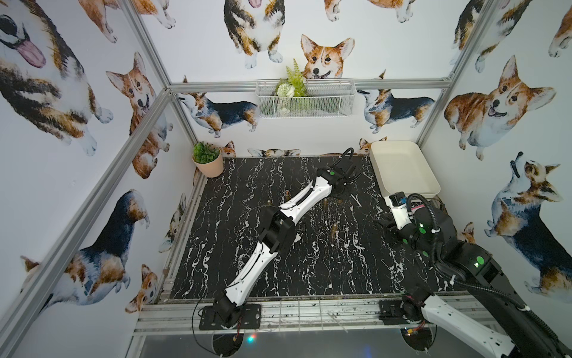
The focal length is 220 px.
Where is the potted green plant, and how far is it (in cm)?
(207, 156), 105.4 cm
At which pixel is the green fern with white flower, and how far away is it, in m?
(295, 86), 0.832 m
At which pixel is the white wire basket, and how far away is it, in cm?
(296, 98), 85.7 cm
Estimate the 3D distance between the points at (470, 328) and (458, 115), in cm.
79.0
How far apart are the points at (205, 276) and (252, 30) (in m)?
0.92
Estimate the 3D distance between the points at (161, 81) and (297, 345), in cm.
110.0
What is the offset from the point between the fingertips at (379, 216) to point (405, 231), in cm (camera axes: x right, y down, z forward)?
2.4, 1.9, -11.7
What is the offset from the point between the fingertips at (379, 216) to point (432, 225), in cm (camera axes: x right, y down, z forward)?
3.6, -1.8, -21.6
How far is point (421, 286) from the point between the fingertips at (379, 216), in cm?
25.4
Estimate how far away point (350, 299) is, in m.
0.80
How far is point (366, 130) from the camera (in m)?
1.15
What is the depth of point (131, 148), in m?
0.69
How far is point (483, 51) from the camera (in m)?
0.81
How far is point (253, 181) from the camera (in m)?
1.13
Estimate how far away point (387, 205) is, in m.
0.61
